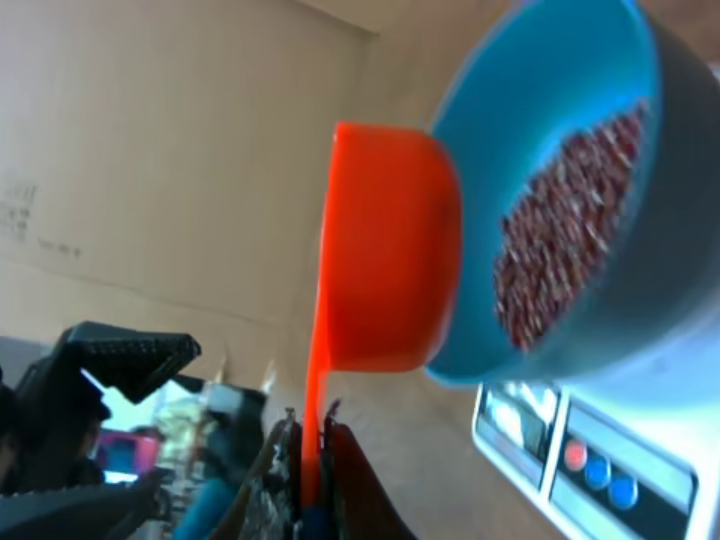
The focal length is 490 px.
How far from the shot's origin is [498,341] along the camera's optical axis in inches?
10.06

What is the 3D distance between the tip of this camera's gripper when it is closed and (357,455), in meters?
0.02

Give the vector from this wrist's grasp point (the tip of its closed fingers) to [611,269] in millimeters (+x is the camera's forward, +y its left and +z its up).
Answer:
(48, -78, 35)

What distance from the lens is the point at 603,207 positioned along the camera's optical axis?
0.719ft

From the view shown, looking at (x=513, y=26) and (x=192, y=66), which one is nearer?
(x=513, y=26)

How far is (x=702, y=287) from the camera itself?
0.574ft

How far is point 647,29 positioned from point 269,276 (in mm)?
934

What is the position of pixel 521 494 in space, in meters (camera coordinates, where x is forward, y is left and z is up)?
(0.292, -0.094, -0.131)

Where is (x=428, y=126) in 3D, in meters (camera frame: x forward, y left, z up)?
(0.559, -0.076, 0.163)

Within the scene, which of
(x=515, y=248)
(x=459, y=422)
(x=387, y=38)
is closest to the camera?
(x=515, y=248)

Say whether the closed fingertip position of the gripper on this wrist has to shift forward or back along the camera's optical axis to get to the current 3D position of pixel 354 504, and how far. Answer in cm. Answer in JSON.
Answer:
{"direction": "back", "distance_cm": 3.3}

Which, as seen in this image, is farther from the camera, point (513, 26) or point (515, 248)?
point (515, 248)

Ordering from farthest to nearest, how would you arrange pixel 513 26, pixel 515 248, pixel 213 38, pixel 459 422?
pixel 213 38 → pixel 459 422 → pixel 515 248 → pixel 513 26

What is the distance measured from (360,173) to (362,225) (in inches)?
0.41

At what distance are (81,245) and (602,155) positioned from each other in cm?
98.3

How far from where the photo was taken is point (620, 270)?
0.14 meters

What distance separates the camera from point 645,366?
209 millimetres

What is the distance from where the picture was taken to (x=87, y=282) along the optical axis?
3.148ft

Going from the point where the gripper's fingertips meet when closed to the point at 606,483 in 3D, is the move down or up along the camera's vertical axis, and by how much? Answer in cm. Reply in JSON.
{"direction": "down", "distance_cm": 6.0}

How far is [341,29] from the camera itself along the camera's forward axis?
968 mm

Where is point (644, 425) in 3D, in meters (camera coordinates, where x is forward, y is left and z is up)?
(0.208, -0.116, -0.064)

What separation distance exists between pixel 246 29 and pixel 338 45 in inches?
7.21

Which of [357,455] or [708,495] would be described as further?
[708,495]

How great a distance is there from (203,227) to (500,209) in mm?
801

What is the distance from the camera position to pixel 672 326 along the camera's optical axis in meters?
0.18

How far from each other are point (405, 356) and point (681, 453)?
0.16 meters

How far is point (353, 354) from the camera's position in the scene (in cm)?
9.6
